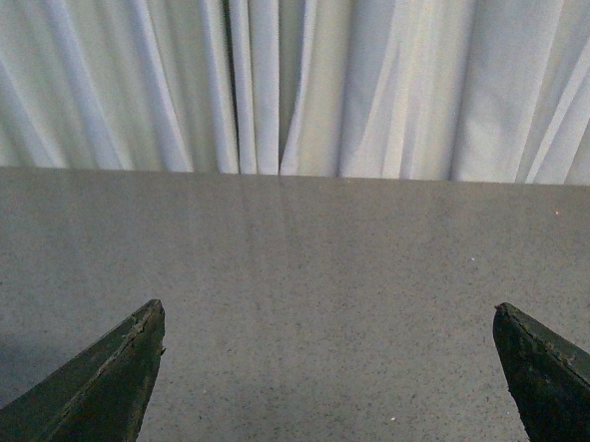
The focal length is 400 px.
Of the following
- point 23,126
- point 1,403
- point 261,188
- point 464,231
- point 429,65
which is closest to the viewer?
point 1,403

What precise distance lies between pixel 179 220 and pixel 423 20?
1.420 feet

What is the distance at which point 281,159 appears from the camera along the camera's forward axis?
2.237 ft

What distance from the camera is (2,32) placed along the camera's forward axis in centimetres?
62.9

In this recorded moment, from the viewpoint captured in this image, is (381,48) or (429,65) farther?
(429,65)

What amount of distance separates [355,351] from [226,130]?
43.2cm

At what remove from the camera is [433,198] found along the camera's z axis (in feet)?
1.985

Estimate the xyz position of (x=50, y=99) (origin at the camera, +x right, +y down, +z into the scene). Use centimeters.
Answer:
(-43.6, -21.7, 70.6)

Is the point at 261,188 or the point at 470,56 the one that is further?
the point at 261,188

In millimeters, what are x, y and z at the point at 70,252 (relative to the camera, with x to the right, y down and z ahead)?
(-293, 42, 515)

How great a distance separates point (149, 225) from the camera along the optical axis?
1.861 feet

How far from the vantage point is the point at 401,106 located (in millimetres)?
583

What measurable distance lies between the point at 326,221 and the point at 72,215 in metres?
0.385

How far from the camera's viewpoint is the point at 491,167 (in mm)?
618

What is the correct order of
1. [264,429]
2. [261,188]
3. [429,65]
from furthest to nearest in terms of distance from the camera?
[261,188], [429,65], [264,429]

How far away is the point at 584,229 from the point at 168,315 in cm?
53.6

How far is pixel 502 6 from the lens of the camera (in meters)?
0.492

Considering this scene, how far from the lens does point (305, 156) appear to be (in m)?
0.675

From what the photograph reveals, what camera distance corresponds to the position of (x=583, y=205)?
1.881ft

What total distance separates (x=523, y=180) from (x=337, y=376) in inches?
18.55

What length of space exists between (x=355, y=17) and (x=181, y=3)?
25.6 centimetres

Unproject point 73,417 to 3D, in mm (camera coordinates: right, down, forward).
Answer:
(-36, 32, 65)

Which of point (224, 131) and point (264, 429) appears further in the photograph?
point (224, 131)
